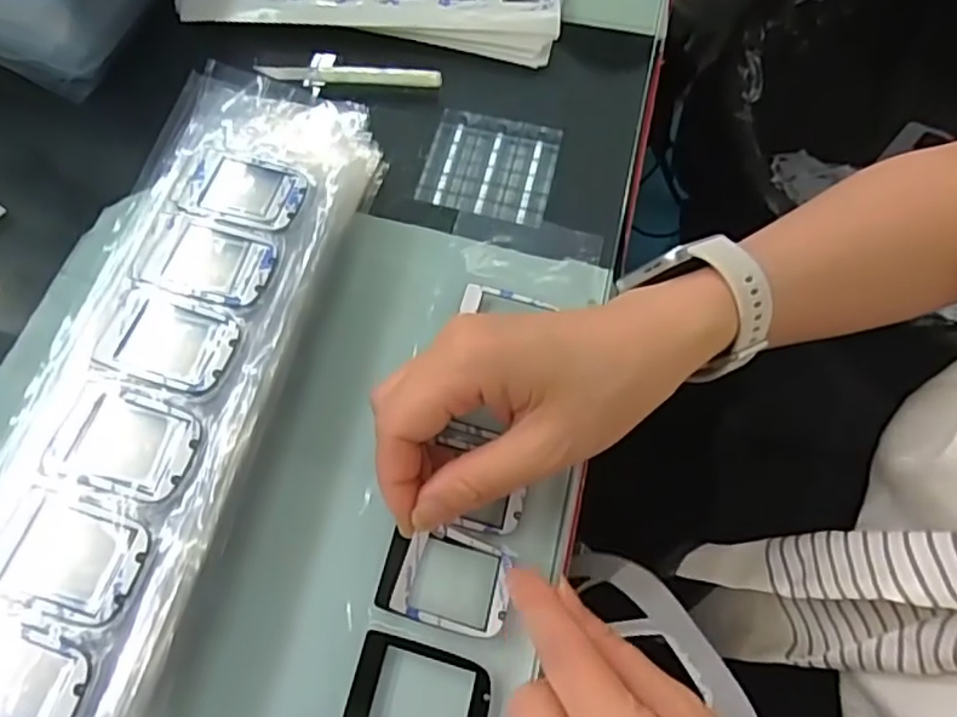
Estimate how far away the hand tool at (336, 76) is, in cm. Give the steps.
Edges: (259, 74), (441, 79)
True span across the line of sight ≈ 10.7 cm
Span in the image = sqrt((441 - 259)^2 + (79 - 74)^2) = 182 px
Focal length ≈ 700 px
Distance = focal length * true span / span in the image = 700 * 10.7 / 182 = 41.2 cm
